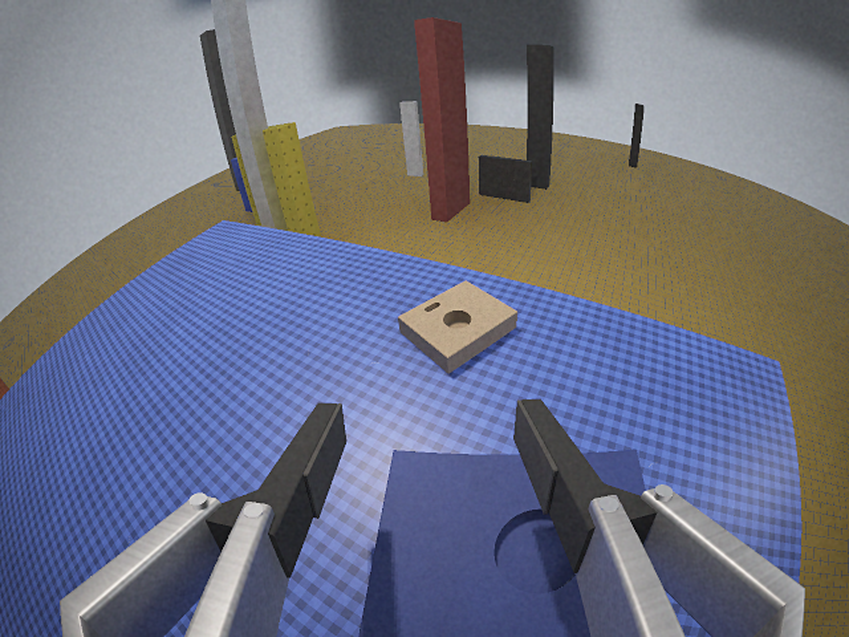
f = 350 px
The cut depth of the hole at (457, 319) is 0.9 cm.
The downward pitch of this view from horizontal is 40 degrees.
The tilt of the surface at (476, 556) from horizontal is 0 degrees.
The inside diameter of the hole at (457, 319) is 1.9 cm.
